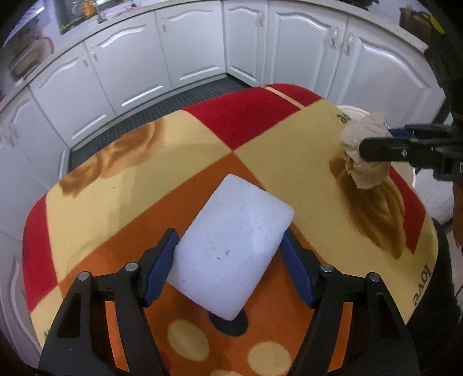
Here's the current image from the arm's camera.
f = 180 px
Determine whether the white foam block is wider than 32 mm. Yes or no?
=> Yes.
